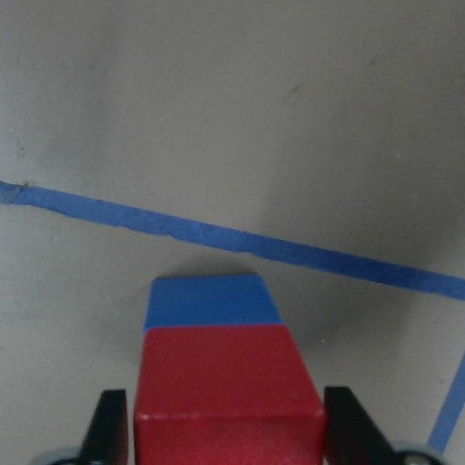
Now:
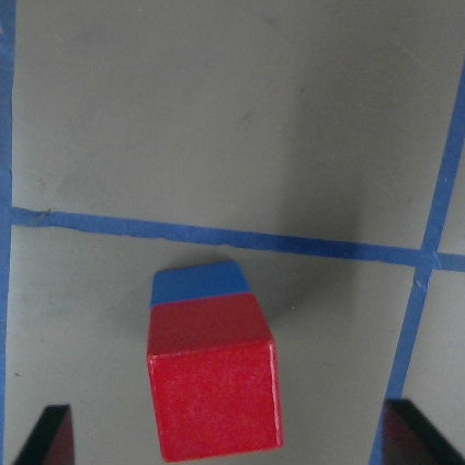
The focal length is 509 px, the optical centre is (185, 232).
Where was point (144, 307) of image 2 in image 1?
[135, 320]
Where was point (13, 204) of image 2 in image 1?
out of view
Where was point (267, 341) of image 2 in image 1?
[312, 409]
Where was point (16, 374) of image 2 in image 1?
out of view
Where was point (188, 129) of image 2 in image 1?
[218, 98]
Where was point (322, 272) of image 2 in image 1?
[366, 300]
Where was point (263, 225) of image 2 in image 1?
[300, 233]
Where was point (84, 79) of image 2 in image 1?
[90, 15]
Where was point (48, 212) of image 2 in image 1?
[25, 186]
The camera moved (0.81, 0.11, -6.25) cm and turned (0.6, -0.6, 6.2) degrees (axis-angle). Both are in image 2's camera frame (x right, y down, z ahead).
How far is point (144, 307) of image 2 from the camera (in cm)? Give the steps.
Same point in image 1: (135, 320)
Lens distortion: small
With the camera's turn undone = (135, 320) rotated by (-0.6, 0.6, -6.2) degrees = (150, 330)
Parallax in y = 330 − 307 = 23 px
Pixels from centre = 330 − 232 = 98 px
Depth = (focal length × move down − pixels from centre × move ahead) / parallax = (509 × 0.11 − 98 × (-6.25)) / 23 = (55.99 − (-612.5)) / 23 = 668.49 / 23 = 29.1 cm
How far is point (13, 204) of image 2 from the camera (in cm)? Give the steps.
Same point in image 1: out of view, so can't triangulate
Depth ≈ 27.1 cm
